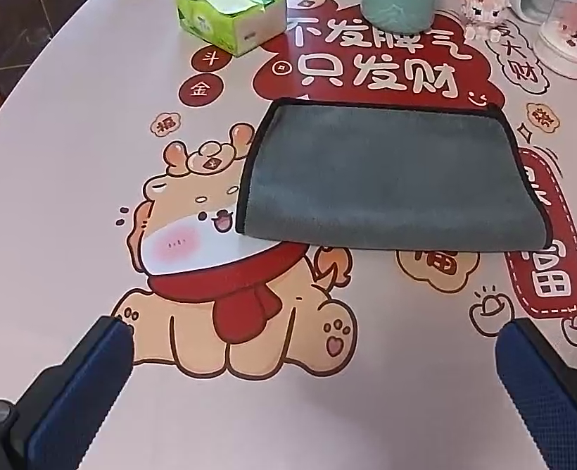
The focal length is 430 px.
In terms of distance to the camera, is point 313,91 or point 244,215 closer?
point 244,215

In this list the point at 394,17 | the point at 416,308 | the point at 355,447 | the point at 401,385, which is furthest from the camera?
the point at 394,17

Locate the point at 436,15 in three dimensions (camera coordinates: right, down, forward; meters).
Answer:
(0.241, -0.357, 0.614)

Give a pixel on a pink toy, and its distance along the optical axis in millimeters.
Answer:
[483,2], 525 millimeters

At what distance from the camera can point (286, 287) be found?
368mm

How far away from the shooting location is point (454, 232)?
0.368 m

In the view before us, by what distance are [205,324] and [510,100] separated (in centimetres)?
46.3

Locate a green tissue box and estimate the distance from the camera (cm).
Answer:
[232, 13], 49.6 cm

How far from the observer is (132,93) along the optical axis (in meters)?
0.512

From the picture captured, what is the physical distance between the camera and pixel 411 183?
412mm

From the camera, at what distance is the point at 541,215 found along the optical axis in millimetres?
366

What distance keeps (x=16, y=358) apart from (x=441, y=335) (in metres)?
0.378

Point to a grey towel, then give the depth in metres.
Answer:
(390, 178), 0.415 metres

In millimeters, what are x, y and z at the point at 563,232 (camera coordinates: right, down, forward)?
(287, 2, 389)

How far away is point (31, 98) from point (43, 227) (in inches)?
9.74

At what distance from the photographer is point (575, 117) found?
1.586ft

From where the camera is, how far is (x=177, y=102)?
49.8 centimetres

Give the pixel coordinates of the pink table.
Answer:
[46, 171]

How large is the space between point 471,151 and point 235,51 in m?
0.328

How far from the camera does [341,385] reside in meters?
0.323

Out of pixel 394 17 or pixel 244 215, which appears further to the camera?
pixel 394 17
